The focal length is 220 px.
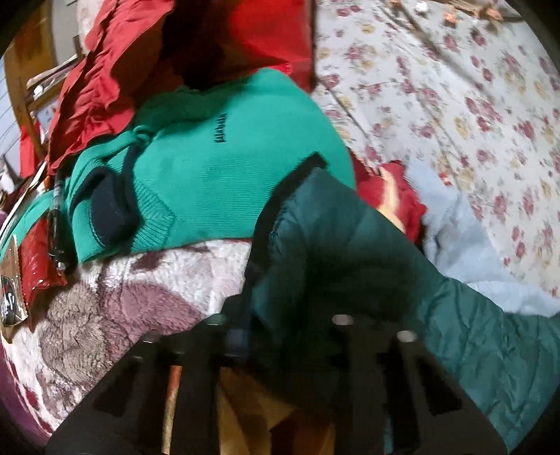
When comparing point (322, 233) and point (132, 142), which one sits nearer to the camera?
point (322, 233)

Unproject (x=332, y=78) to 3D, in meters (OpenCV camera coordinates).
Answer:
(0.085, -0.232, 0.265)

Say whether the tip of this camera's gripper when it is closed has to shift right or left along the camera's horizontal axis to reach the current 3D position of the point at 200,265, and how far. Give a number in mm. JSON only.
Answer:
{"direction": "left", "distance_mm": 47}

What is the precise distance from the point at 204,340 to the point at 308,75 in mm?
359

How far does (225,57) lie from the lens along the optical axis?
0.651 ft

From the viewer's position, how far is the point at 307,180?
11.8 cm

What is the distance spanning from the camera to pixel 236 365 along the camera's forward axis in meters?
0.065

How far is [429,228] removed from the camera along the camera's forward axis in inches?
6.55

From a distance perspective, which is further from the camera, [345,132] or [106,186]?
[345,132]

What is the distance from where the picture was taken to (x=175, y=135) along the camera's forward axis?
0.153m

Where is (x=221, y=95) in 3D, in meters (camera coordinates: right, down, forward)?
(-0.060, -0.143, 0.192)

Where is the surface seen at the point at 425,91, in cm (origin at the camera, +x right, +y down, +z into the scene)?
(19.4, -18.1, 19.0)

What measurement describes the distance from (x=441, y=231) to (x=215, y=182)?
0.196m

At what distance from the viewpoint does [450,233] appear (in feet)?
0.498

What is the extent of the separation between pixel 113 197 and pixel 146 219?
0.026m

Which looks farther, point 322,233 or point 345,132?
point 345,132

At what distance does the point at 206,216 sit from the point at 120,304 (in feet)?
0.262

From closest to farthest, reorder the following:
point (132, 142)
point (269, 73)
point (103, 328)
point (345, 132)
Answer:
point (103, 328), point (132, 142), point (269, 73), point (345, 132)

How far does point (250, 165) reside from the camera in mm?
143

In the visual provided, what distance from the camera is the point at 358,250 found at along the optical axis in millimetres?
117

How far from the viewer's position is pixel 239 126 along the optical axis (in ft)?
0.536

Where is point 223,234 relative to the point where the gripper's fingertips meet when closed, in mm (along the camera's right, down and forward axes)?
(-33, -32, 0)

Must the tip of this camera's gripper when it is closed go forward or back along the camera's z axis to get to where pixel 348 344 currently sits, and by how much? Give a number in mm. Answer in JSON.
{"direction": "back", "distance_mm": 66}

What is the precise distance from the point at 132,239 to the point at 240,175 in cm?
8.0

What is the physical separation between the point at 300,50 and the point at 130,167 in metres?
0.282

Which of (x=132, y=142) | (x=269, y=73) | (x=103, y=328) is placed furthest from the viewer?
(x=269, y=73)

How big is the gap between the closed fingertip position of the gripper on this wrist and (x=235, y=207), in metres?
0.055
